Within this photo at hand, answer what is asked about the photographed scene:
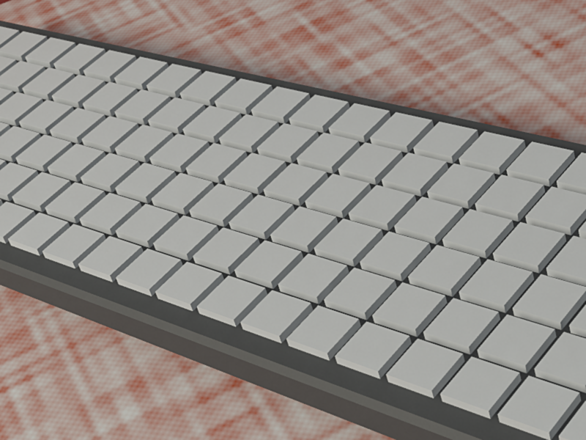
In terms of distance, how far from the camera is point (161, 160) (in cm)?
54.0

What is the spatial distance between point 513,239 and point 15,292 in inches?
7.29

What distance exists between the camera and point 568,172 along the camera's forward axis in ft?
1.545

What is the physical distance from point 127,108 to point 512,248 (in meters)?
0.191

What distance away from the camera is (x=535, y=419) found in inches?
15.38

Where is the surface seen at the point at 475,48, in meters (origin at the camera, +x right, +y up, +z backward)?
(0.072, 0.068, -0.578)

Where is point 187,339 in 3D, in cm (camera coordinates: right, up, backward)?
(-3.3, -3.8, -46.3)

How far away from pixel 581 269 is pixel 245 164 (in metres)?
0.141

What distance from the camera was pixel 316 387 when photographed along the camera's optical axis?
1.410 feet

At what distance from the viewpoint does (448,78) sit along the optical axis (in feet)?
1.855

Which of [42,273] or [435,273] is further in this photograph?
[42,273]

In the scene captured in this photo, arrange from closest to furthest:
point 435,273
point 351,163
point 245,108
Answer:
point 435,273 < point 351,163 < point 245,108

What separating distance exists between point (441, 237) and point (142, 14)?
26.0 centimetres

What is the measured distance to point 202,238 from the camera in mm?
495

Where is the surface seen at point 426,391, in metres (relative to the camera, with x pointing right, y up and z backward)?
(0.037, -0.048, -0.411)

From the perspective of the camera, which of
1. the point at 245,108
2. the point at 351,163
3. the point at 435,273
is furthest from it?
the point at 245,108

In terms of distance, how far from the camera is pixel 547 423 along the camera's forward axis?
0.388m

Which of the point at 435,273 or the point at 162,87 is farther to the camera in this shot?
the point at 162,87

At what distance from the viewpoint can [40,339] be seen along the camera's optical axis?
50.2cm

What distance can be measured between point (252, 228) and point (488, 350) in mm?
108

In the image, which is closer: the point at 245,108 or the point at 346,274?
the point at 346,274

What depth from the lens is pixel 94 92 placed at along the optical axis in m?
0.596
